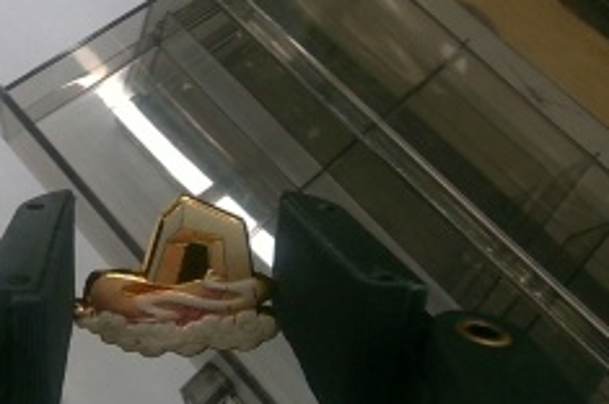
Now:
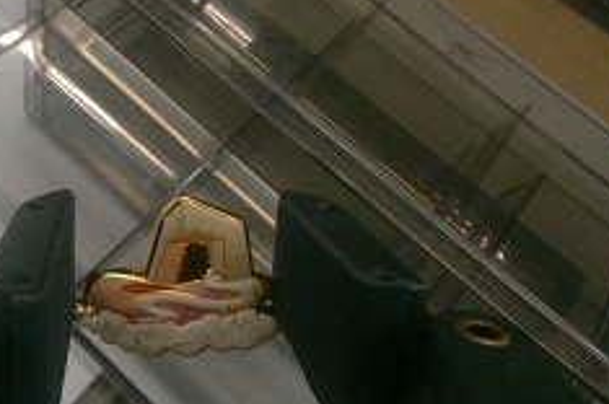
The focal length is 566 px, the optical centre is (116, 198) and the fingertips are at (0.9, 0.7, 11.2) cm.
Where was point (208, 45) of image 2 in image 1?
[307, 66]
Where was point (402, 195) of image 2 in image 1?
[489, 226]
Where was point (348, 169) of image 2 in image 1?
[442, 199]
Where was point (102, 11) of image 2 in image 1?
[208, 30]
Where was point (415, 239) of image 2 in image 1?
[501, 268]
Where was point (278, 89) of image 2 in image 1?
[376, 117]
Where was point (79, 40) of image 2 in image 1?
[185, 56]
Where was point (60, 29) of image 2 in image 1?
[171, 48]
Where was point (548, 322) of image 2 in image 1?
out of view
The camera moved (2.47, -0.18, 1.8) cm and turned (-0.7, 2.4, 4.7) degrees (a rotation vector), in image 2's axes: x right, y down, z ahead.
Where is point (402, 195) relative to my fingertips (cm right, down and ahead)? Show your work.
In image 1: (489, 226)
Lens distortion: small
Corrected for the turn = (489, 226) rotated by (0.7, -2.4, -4.7) degrees = (457, 190)
Parallax in x = 457 - 402 = 55 px
Pixels from centre = 457 - 116 = 341 px
Depth = (focal length * move right - pixels from centre * move ahead) / parallax = (566 * 2.47 - 341 * 1.8) / 55 = (1398.02 - 613.8) / 55 = 784.22 / 55 = 14.3 cm
Right of the camera = (x - centre x) * depth / focal length = (402 - 116) * 14.3 / 566 = 7.2 cm
Down from the camera = (y - centre y) * depth / focal length = (195 - 198) * 14.3 / 566 = -0.1 cm
Offset = (right, down, depth) - fingertips = (7.2, -0.1, 14.3) - (0.9, 0.7, 11.2) = (6.3, -0.8, 3.1) cm
Would the fingertips close on that exact spot? no
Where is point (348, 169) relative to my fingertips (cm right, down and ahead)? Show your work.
In image 1: (442, 199)
Lens distortion: small
Corrected for the turn = (442, 199) rotated by (0.7, -2.4, -4.7) degrees = (410, 167)
Parallax in x = 410 - 348 = 62 px
Pixels from centre = 410 - 116 = 294 px
Depth = (focal length * move right - pixels from centre * move ahead) / parallax = (566 * 2.47 - 294 * 1.8) / 62 = (1398.02 - 529.2) / 62 = 868.82 / 62 = 14.0 cm
Right of the camera = (x - centre x) * depth / focal length = (348 - 116) * 14.0 / 566 = 5.7 cm
Down from the camera = (y - centre y) * depth / focal length = (169 - 198) * 14.0 / 566 = -0.7 cm
Offset = (right, down, depth) - fingertips = (5.7, -0.7, 14.0) - (0.9, 0.7, 11.2) = (4.8, -1.4, 2.8) cm
Would the fingertips close on that exact spot? no
